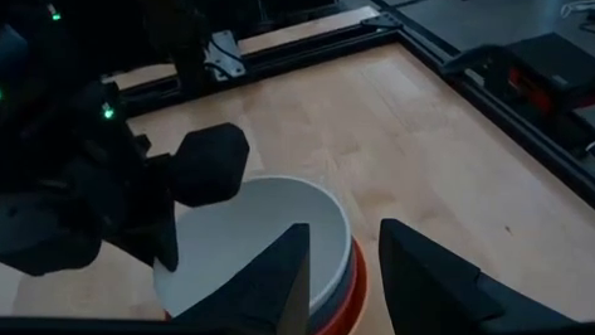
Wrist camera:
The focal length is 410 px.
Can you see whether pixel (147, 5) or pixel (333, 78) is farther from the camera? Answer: pixel (333, 78)
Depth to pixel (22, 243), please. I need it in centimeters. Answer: 19.0 cm
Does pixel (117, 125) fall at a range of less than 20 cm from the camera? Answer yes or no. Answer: no
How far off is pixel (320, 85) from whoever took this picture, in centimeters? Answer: 67.5 cm
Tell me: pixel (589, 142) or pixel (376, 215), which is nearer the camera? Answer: pixel (376, 215)
